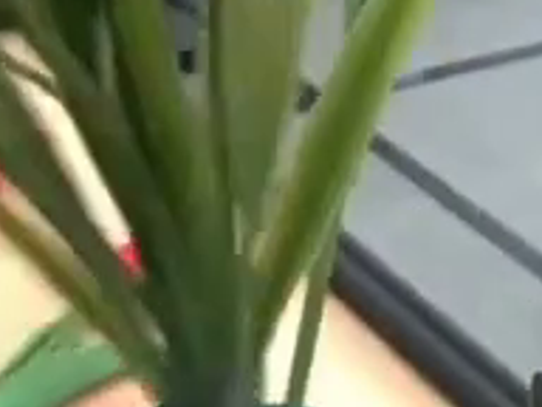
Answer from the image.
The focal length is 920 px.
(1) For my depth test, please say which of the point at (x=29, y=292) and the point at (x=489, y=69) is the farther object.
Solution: the point at (x=489, y=69)
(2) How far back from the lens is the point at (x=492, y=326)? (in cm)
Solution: 172 cm
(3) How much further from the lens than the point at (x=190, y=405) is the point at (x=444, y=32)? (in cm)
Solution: 271 cm
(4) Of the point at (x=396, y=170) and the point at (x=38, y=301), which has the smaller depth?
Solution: the point at (x=38, y=301)
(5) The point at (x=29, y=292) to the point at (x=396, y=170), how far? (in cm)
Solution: 180 cm
